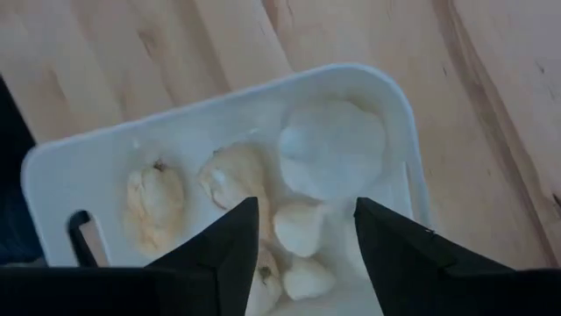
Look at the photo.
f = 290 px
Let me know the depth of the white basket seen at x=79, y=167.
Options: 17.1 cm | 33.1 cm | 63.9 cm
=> 17.1 cm
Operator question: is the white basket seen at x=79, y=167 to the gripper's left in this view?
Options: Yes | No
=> Yes
